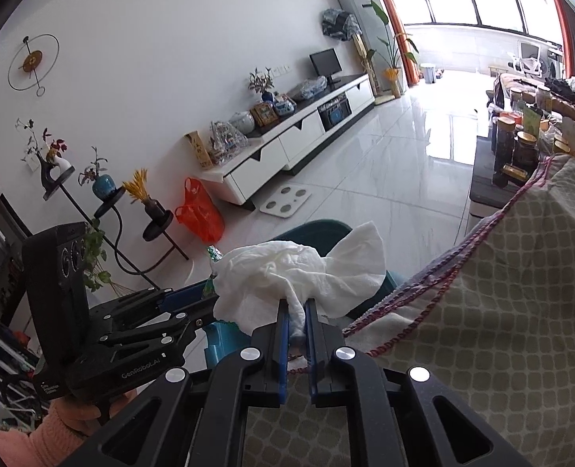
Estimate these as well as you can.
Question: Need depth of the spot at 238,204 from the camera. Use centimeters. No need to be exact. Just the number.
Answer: 158

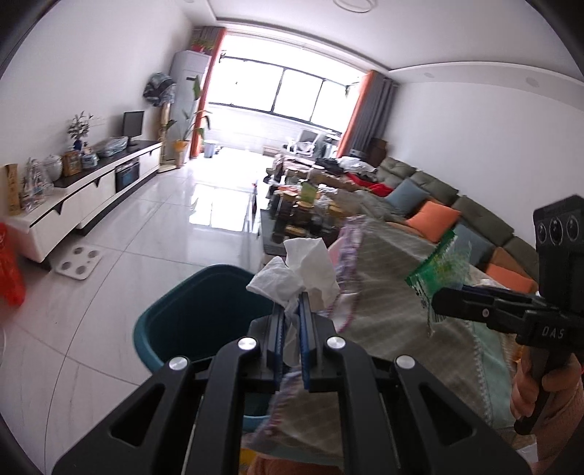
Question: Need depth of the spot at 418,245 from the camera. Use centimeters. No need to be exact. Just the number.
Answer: 43

